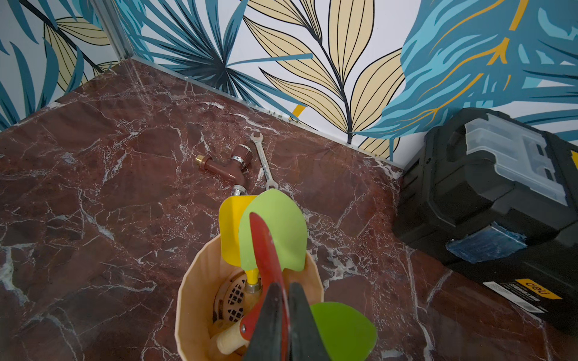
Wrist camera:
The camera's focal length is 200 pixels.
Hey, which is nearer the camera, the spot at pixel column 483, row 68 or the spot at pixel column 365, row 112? the spot at pixel column 483, row 68
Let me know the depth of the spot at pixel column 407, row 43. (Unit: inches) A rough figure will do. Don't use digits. fourteen inches
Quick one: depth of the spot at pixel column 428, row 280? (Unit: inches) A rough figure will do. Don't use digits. fourteen inches
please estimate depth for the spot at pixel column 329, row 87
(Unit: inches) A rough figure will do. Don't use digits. seventeen inches
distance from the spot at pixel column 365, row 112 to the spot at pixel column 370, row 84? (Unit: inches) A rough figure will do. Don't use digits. two inches
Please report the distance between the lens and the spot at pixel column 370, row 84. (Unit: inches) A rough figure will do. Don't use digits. sixteen inches
